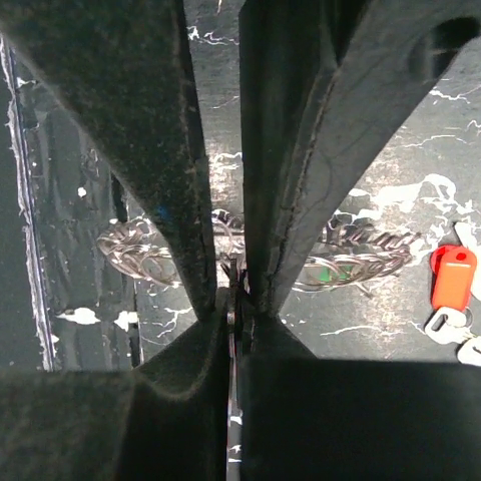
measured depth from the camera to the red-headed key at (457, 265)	26.9 centimetres
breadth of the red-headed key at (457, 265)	2.2 centimetres
